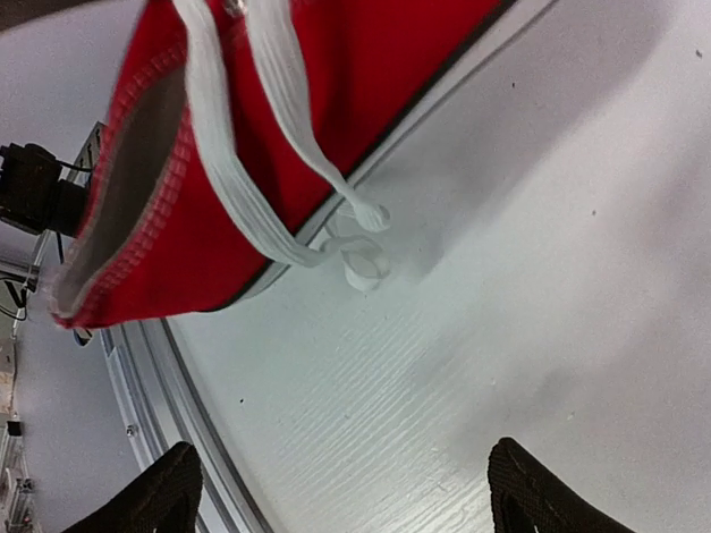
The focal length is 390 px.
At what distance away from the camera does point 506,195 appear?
0.181 meters

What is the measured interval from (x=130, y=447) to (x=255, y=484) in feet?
0.471

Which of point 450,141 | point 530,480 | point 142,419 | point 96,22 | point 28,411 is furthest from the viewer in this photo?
point 28,411

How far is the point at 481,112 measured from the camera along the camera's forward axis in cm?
19.8

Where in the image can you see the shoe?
[206,209]

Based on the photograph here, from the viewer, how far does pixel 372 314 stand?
0.203 m

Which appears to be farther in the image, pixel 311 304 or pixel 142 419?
pixel 142 419

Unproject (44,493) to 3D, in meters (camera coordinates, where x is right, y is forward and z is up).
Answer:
(-0.461, 0.384, -0.341)

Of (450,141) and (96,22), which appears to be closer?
(450,141)

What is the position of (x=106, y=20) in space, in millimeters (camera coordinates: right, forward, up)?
(-347, 394, 345)

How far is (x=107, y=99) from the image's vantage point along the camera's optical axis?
1.565 ft

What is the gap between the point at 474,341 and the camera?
6.78 inches

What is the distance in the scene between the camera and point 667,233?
0.135 meters

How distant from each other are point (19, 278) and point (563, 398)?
2.548 feet

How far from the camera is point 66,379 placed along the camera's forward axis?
1.238 ft

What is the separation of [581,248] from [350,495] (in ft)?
0.545

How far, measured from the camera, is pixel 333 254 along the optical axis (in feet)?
0.741

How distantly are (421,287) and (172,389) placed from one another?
0.196 meters
